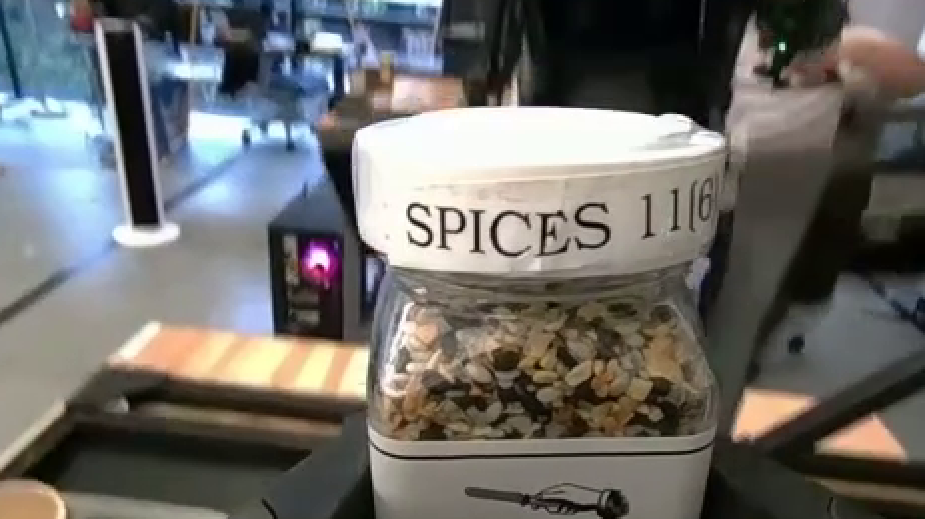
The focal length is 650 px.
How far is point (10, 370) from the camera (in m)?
2.097
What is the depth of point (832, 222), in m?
0.166
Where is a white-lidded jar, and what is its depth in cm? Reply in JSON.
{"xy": [540, 208], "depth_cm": 6.5}
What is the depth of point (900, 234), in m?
0.176
